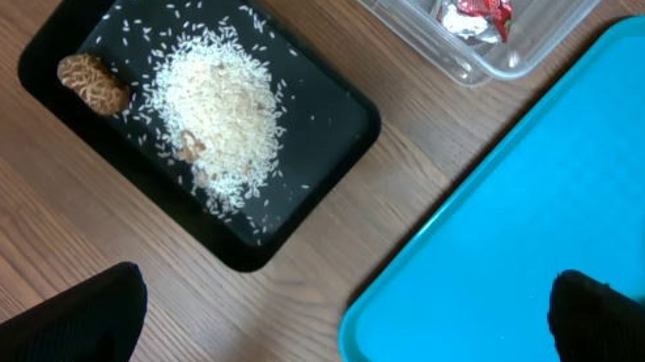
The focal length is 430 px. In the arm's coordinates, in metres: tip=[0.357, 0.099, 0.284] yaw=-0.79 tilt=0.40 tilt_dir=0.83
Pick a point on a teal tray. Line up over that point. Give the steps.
Teal tray: at (640, 137)
Going straight down, the gripper lands at: (356, 156)
Gap right in the picture: about 0.250 m
Gap up in the picture: about 0.018 m
Picture right, in the arm's axes = (cos(yaw), sin(yaw)) = (cos(-0.79), sin(-0.79)) = (0.704, -0.710)
Picture up, in the arm's axes = (-sin(yaw), cos(yaw)) = (0.710, 0.704)
Move = gap right * picture right + gap up * picture up = 0.250 * (0.704, -0.710) + 0.018 * (0.710, 0.704) = (0.189, -0.165) m
New position = tip + move = (0.357, 0.099) + (0.189, -0.165) = (0.546, -0.066) m
Length of the move = sqrt(0.189^2 + (-0.165)^2) = 0.251 m
Lined up already (within 0.02 m)? 0.251 >= 0.02, so no
